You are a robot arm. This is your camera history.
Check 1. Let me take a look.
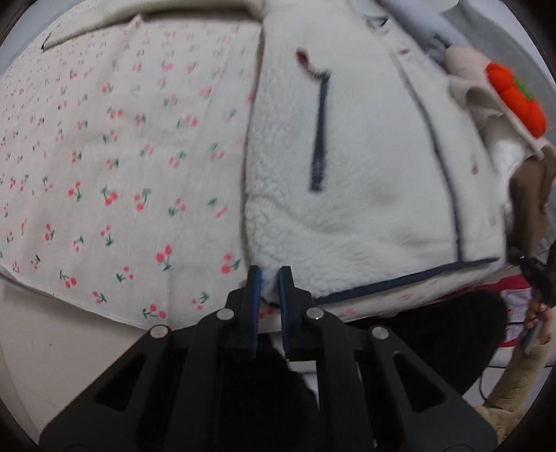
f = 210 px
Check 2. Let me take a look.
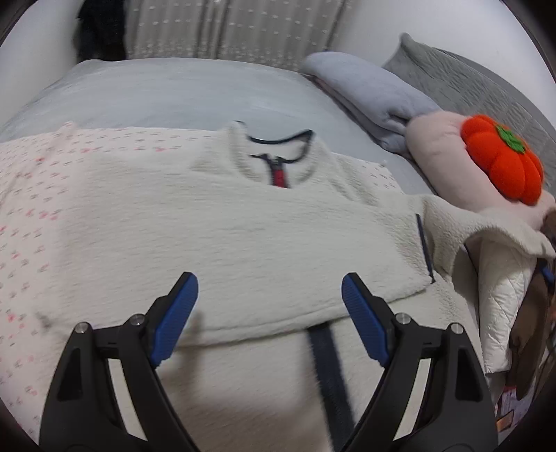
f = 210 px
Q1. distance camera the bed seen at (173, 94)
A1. The photo places the bed seen at (173, 94) at a depth of 18.1 inches.

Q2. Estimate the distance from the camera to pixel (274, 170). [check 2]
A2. The distance from the camera to pixel (274, 170) is 12.0 inches.

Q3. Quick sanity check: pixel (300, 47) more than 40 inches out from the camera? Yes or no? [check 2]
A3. yes

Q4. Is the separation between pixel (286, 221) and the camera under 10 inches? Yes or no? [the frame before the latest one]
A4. yes

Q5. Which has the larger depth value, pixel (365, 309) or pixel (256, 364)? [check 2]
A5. Between pixel (365, 309) and pixel (256, 364), the greater distance from the camera belongs to pixel (256, 364).

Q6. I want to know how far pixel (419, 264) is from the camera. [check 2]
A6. The camera sees pixel (419, 264) at a depth of 9.5 inches.

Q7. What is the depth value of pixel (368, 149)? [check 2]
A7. The z-distance from the camera to pixel (368, 149) is 20.1 inches.

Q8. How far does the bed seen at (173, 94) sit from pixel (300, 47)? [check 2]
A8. Pixel (300, 47) and the bed seen at (173, 94) sit about 73.5 inches from each other.

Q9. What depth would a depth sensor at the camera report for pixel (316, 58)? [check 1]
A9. The range from the camera to pixel (316, 58) is 8.1 inches.

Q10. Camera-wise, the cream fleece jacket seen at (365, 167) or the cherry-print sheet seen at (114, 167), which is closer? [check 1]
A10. Between the cherry-print sheet seen at (114, 167) and the cream fleece jacket seen at (365, 167), the nearer to the camera turns out to be the cherry-print sheet.

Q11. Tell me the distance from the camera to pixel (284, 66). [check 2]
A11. From where the picture was taken, pixel (284, 66) is about 68.2 inches away.

